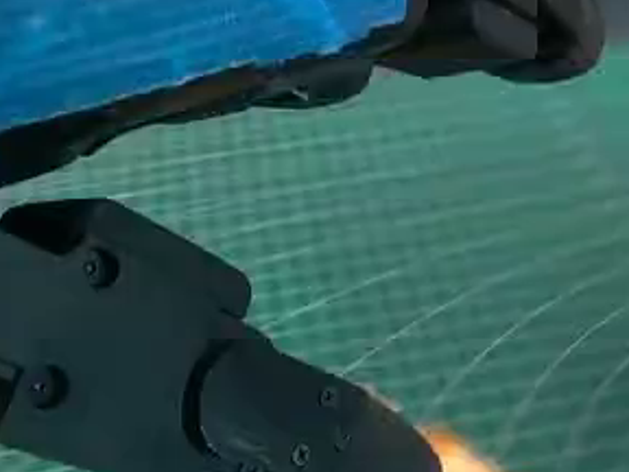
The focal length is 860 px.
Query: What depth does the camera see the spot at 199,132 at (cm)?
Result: around 38.3 cm
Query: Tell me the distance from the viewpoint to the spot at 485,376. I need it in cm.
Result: around 27.2 cm
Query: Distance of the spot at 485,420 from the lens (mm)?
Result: around 259 mm
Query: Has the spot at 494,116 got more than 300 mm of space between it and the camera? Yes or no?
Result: yes
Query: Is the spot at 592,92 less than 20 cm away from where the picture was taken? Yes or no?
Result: no
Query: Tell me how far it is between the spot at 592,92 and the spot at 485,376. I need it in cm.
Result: around 17.6 cm
